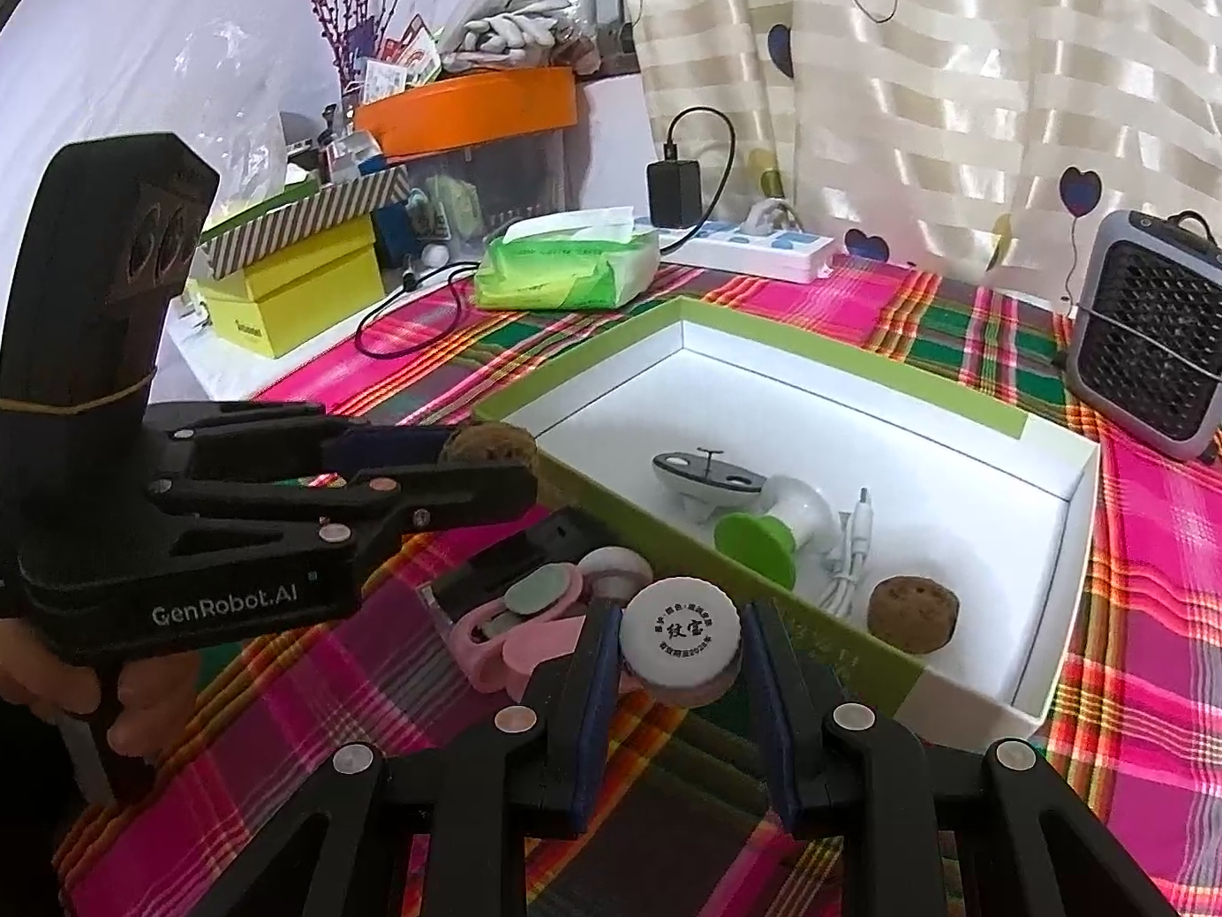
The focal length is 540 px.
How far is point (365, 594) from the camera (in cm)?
19.3
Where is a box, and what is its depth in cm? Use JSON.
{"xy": [1046, 684], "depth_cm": 11.7}
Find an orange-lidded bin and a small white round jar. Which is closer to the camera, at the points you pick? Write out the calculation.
Orange-lidded bin: at (467, 106), depth: about 42.2 cm
Small white round jar: at (678, 630), depth: about 11.5 cm
Compare the depths: 11.5 < 42.2
Closer: small white round jar
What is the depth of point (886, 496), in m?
0.221
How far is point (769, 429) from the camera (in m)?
0.261
